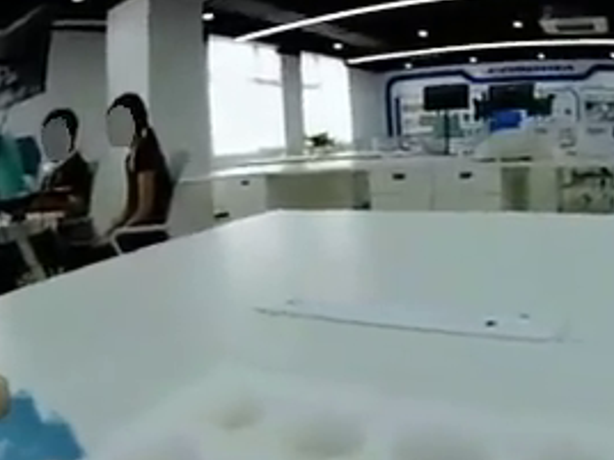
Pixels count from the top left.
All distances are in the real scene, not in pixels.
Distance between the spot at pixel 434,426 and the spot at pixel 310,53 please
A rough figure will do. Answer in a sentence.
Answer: The segment joining the spot at pixel 434,426 and the spot at pixel 310,53 has a length of 20 feet.
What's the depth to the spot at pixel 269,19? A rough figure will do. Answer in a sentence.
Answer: From the lens, the spot at pixel 269,19 is about 19 feet away.
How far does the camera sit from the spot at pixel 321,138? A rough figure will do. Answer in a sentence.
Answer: The spot at pixel 321,138 appears at a camera distance of 19 feet.
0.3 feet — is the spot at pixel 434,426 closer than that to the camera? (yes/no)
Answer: no
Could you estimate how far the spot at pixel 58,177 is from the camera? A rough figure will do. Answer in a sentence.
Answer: Measured from the camera, the spot at pixel 58,177 is 8 feet away.
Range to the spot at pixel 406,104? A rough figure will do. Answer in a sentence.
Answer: The depth of the spot at pixel 406,104 is 19 feet.
